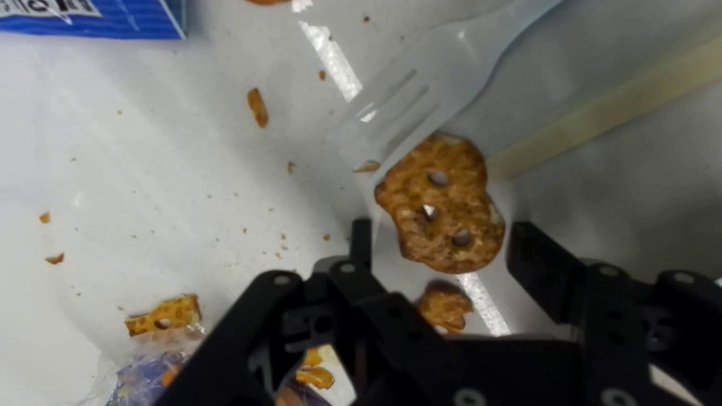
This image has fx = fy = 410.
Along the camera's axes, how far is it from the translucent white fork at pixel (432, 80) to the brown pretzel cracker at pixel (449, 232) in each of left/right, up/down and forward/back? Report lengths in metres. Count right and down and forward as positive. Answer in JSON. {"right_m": 0.010, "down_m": 0.052, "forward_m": 0.020}
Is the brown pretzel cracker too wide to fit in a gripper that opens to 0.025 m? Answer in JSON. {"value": true}
